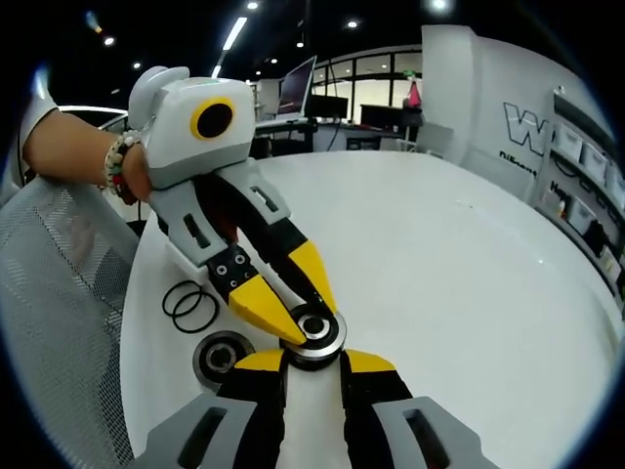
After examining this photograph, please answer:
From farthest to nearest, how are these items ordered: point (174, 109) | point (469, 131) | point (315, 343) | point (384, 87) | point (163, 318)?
point (384, 87) > point (469, 131) > point (163, 318) > point (315, 343) > point (174, 109)

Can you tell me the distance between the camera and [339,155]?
2.015 ft

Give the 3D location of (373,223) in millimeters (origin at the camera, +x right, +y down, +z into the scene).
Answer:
(76, -34, 260)

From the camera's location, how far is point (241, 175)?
0.419 ft

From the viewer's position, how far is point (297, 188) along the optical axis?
353 mm

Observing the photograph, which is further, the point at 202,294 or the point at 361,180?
the point at 361,180

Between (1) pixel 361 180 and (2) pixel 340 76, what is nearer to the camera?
(1) pixel 361 180

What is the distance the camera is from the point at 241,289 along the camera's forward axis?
98 mm

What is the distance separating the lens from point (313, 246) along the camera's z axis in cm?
13.0

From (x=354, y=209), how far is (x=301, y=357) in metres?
0.228

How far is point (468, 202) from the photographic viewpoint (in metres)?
0.367

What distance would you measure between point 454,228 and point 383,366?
0.907 ft

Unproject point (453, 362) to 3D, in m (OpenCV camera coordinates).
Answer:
(0.101, 0.083, 0.109)

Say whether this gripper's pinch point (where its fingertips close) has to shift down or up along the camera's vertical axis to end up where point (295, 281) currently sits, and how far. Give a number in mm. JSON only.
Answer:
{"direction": "up", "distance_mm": 41}

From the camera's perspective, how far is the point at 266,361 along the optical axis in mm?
87

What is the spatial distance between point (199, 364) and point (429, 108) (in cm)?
260.4

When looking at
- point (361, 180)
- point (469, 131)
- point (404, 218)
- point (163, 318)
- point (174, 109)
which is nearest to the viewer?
point (174, 109)

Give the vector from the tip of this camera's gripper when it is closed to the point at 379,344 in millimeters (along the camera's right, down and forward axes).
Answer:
(41, 4, 2)

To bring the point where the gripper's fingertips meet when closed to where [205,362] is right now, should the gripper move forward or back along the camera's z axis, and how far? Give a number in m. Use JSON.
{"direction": "back", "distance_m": 0.032}

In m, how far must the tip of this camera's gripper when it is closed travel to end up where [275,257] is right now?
0.063

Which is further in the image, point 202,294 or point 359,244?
point 359,244

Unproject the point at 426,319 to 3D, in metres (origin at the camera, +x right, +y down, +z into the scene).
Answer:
(0.089, 0.057, 0.142)

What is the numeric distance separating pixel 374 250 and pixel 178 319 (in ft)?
0.654

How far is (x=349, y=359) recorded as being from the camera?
9.3 centimetres

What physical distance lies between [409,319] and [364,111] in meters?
3.721

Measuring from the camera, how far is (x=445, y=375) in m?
0.102

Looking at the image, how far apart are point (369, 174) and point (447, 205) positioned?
0.194 m
